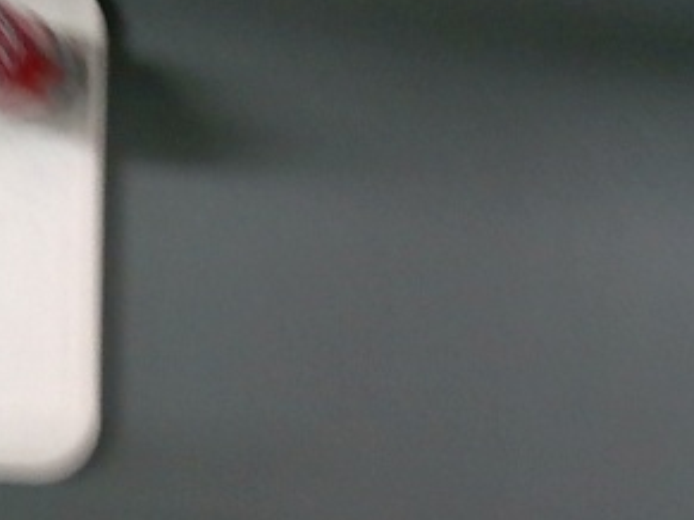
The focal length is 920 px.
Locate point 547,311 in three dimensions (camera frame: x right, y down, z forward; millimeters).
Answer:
(112, 28, 504)

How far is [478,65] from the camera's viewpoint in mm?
505

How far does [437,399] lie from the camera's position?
1.670 feet

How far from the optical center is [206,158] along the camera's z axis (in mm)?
516

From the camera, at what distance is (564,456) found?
50.5 cm

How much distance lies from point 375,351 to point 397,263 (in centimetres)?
5.0

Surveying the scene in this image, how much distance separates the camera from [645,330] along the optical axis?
19.71 inches

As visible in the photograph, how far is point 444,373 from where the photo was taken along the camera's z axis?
50.9 centimetres

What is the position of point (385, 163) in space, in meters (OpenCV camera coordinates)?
(0.022, -0.051, 0.509)

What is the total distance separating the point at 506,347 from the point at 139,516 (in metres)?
0.227

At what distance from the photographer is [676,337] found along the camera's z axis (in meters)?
0.500

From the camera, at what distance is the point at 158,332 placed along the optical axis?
519mm

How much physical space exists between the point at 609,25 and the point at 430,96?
4.11 inches

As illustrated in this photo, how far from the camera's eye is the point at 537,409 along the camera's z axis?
505 mm

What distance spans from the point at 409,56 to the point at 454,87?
2.9 cm

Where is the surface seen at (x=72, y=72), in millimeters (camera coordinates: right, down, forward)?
(-140, -95, 517)

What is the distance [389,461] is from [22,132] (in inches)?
10.32

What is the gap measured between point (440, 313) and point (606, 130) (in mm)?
136
